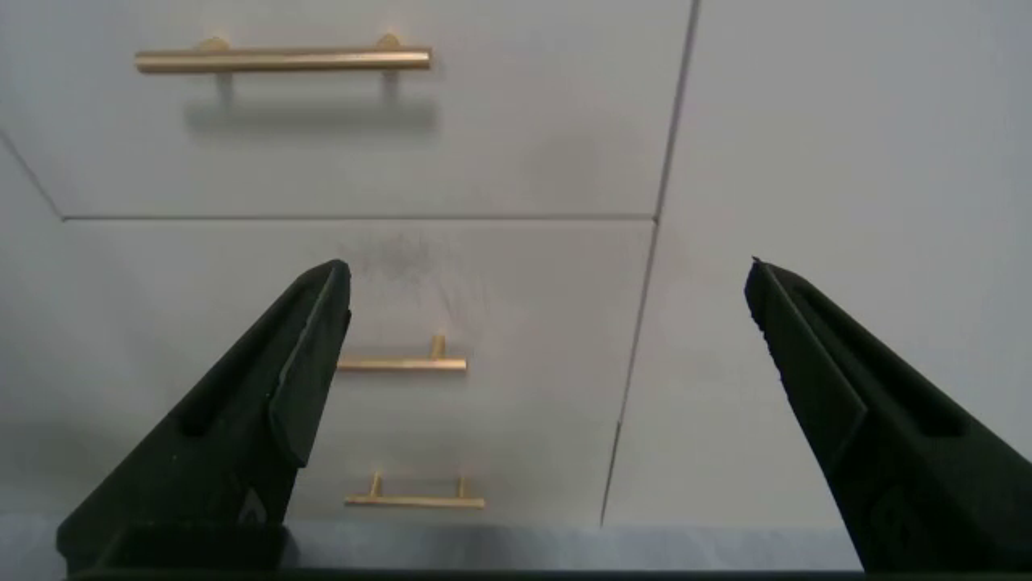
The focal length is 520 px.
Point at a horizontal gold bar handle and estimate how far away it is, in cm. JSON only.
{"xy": [210, 58], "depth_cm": 23.8}
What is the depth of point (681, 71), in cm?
26.4
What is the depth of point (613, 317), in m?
0.389
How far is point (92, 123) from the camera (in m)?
0.292
